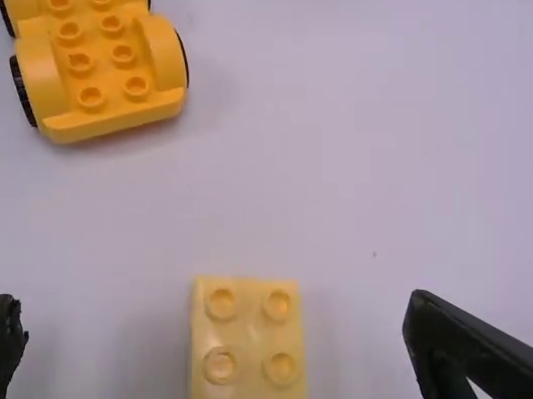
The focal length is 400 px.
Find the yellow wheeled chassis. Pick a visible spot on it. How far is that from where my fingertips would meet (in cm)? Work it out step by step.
Where the fingertips would meet: pixel (213, 315), depth ~ 9.5 cm
Yellow wheeled chassis: pixel (96, 46), depth ~ 15.1 cm
Forward = object depth - fingertip depth = 15.1 - 9.5 = 5.6 cm
Right of the fingertips ~ -4.4 cm
Down from the fingertips ~ -8.2 cm
Total distance = sqrt(forward**2 + right**2 + down**2) = sqrt(5.6**2 + (-4.4)**2 + (-8.2)**2) = 10.9 cm
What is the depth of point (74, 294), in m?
0.128
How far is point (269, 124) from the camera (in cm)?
17.1
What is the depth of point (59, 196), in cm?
14.3
